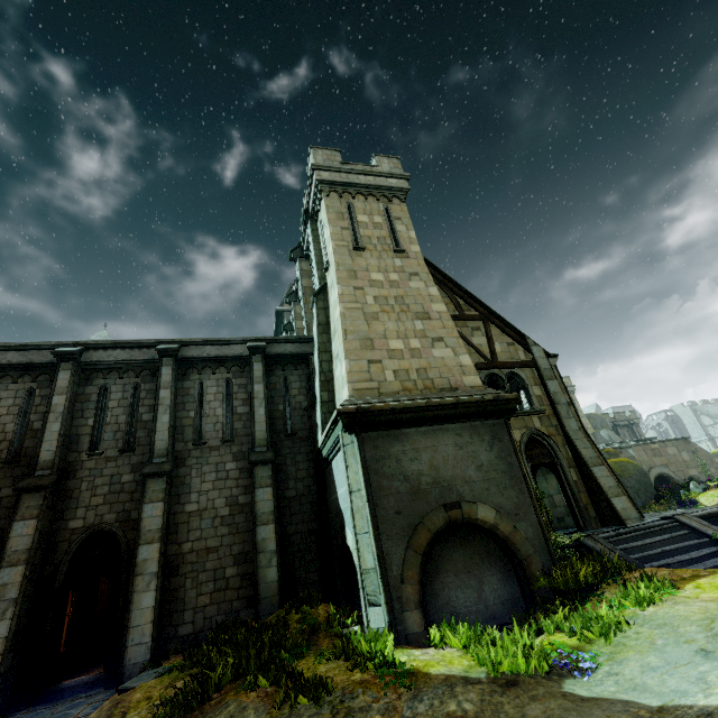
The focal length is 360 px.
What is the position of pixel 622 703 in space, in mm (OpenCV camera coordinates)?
(3083, 4043, 4207)

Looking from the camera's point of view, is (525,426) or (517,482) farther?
(525,426)

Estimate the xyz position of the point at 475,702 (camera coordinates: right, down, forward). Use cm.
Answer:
(148, 438, 457)

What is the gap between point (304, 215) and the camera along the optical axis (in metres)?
15.6

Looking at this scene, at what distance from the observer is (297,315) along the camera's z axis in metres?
20.5

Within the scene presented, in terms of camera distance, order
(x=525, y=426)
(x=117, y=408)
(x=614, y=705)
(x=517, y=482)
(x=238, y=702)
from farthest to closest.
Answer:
(x=525, y=426) → (x=117, y=408) → (x=517, y=482) → (x=238, y=702) → (x=614, y=705)

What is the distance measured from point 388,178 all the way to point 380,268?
4.91 metres

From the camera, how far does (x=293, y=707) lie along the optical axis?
5145 mm

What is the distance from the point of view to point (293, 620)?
8.99 m

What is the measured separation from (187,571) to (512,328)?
15119mm

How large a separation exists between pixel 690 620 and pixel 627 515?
25.0 ft

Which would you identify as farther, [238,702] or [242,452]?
[242,452]

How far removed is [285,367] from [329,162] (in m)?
8.64

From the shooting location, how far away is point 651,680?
15.0 feet

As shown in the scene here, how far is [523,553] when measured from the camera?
8.49 metres

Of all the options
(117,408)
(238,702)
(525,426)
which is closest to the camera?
(238,702)

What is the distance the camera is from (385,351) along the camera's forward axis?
1095cm

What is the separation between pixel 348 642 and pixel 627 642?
463 cm

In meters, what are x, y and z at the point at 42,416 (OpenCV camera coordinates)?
(-10.66, 1.94, 12.08)

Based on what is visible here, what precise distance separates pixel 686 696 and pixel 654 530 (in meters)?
8.81

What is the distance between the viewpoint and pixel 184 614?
10.3m

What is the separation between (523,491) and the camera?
9266 mm

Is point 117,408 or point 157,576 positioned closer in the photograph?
point 157,576
